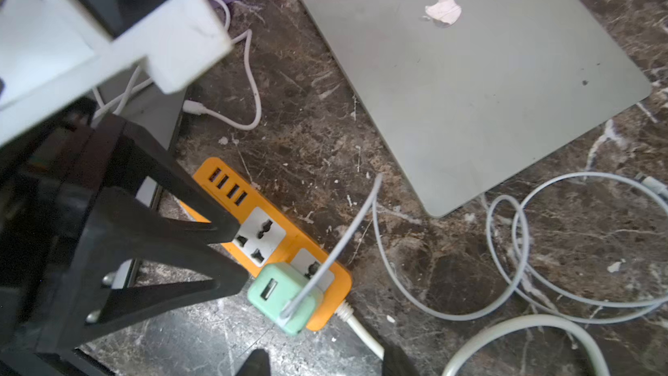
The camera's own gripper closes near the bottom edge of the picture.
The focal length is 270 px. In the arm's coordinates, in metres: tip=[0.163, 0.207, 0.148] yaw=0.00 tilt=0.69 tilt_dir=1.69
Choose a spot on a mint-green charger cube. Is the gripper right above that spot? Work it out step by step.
Mint-green charger cube: pixel (283, 298)
Where the gripper would land: (343, 312)
Error right in the image ≈ -0.034 m
Error up in the image ≈ 0.014 m
Image right, in the arm's axes = (cos(yaw), sin(yaw)) = (cos(0.00), sin(0.00)) = (1.000, 0.000)
Image up, in the arm's axes = (-sin(yaw), cos(yaw)) = (0.000, 1.000)
Move = error right × image right + error up × image up = -0.034 × (1.000, 0.000) + 0.014 × (0.000, 1.000) = (-0.034, 0.014) m
New position = tip + move = (0.163, 0.207) + (-0.034, 0.014) = (0.129, 0.221) m
Distance to move = √((-0.034)² + 0.014²) = 0.037 m
Lined up (within 0.02 m)? 0.037 ≥ 0.02, so no
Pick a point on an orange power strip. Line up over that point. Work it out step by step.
Orange power strip: pixel (338, 298)
Where the gripper would land: (343, 312)
Error right in the image ≈ -0.004 m
Error up in the image ≈ 0.011 m
Image right, in the arm's axes = (cos(yaw), sin(yaw)) = (cos(0.00), sin(0.00)) = (1.000, 0.000)
Image up, in the arm's axes = (-sin(yaw), cos(yaw)) = (0.000, 1.000)
Move = error right × image right + error up × image up = -0.004 × (1.000, 0.000) + 0.011 × (0.000, 1.000) = (-0.004, 0.011) m
New position = tip + move = (0.163, 0.207) + (-0.004, 0.011) = (0.159, 0.218) m
Distance to move = √((-0.004)² + 0.011²) = 0.012 m
Lined up already (within 0.02 m)? 0.012 < 0.02, so yes
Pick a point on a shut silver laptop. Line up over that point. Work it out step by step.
Shut silver laptop: pixel (464, 83)
Where the gripper would land: (343, 312)
Error right in the image ≈ 0.108 m
Error up in the image ≈ 0.182 m
Image right, in the arm's axes = (cos(yaw), sin(yaw)) = (cos(0.00), sin(0.00)) = (1.000, 0.000)
Image up, in the arm's axes = (-sin(yaw), cos(yaw)) = (0.000, 1.000)
Move = error right × image right + error up × image up = 0.108 × (1.000, 0.000) + 0.182 × (0.000, 1.000) = (0.108, 0.182) m
New position = tip + move = (0.163, 0.207) + (0.108, 0.182) = (0.271, 0.389) m
Distance to move = √(0.108² + 0.182²) = 0.212 m
Lined up already (within 0.02 m)? 0.212 ≥ 0.02, so no
